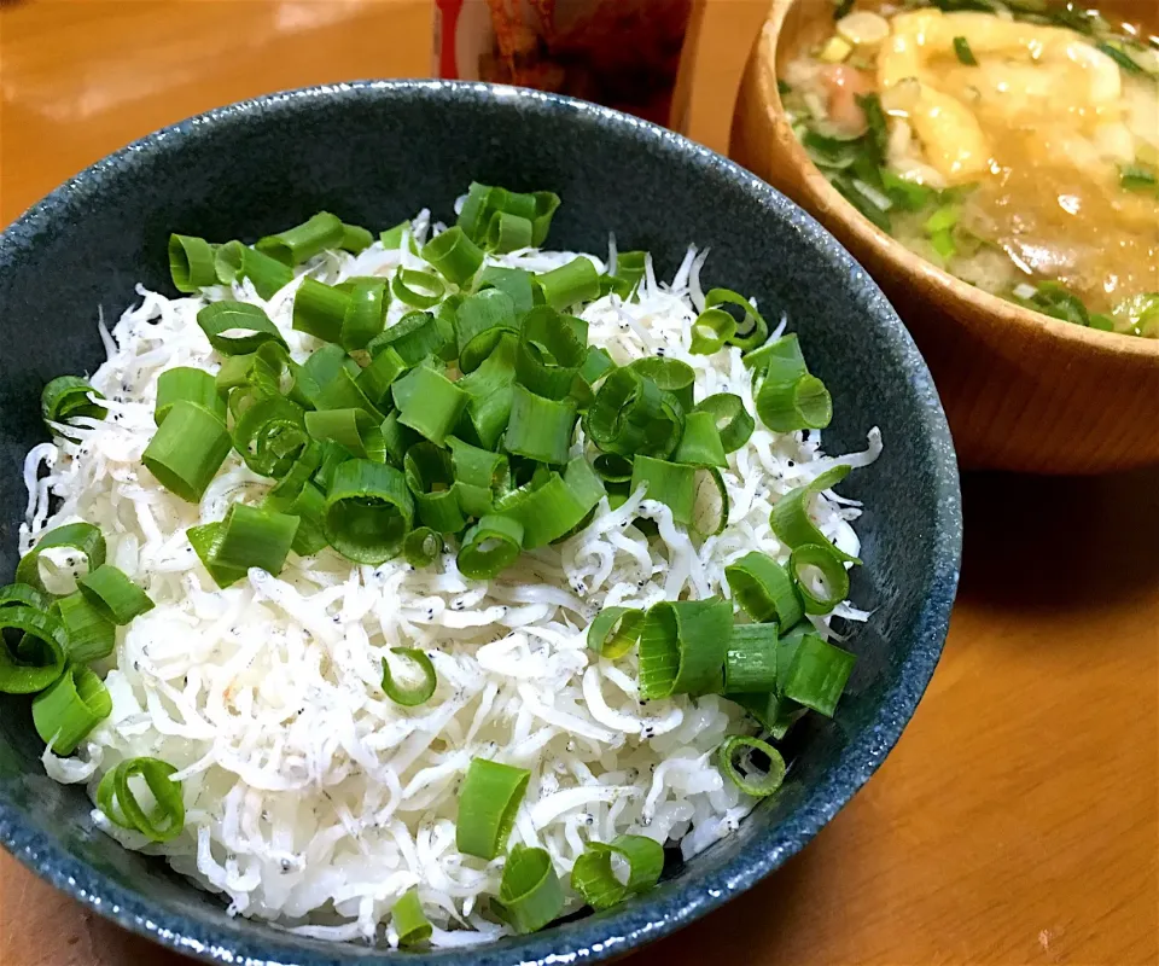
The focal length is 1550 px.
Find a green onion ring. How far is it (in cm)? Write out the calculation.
Position in the image: (488, 807)
Endpoints: (475, 855), (501, 764)
Size in pixels = sqrt((501 - 475)^2 + (855 - 764)^2) = 95 px
Real size: about 1.2 cm
Depth = focal length * real size / size in pixels = 1550 * 1.2 / 95 = 19.6 cm
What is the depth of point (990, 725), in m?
0.258
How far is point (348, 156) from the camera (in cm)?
26.0
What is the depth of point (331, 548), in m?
0.214
